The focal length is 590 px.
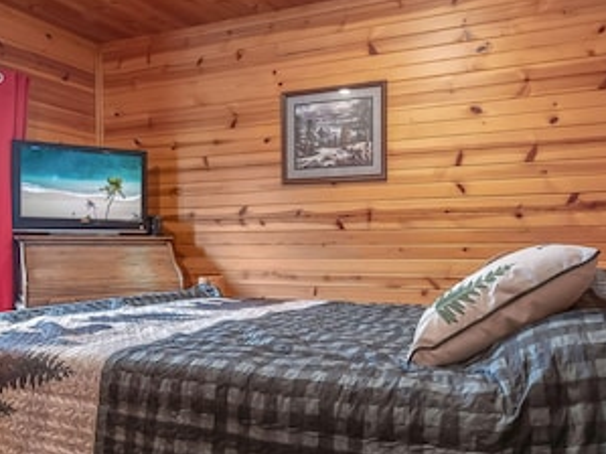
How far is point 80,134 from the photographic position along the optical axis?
13.9ft

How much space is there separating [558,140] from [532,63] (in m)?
0.43

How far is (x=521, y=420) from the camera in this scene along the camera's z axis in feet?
2.81

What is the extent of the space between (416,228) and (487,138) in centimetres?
62

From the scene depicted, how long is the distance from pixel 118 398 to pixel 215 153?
2.88 meters

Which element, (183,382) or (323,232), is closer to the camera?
(183,382)

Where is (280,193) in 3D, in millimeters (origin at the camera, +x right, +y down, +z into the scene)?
(-132, -205, 3758)

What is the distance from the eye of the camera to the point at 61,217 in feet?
11.8

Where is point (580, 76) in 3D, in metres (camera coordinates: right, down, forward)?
(1.43, -0.77, 2.96)

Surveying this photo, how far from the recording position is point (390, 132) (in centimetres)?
342

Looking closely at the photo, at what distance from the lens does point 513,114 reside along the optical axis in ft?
10.2

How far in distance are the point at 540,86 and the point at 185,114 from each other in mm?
2282

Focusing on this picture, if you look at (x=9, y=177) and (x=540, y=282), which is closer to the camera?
(x=540, y=282)

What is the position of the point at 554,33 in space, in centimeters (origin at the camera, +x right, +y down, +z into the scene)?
(131, -100, 303)

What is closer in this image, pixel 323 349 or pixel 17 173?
pixel 323 349

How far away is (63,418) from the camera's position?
1.30 meters

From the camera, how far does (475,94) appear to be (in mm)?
3203

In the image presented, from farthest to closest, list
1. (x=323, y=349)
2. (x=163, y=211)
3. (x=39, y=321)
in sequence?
(x=163, y=211) > (x=39, y=321) > (x=323, y=349)

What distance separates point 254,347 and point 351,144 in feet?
7.62

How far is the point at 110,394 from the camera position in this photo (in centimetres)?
124

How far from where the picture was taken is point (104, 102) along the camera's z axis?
14.3ft

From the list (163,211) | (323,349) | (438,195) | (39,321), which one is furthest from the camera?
(163,211)

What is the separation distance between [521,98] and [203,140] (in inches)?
80.7
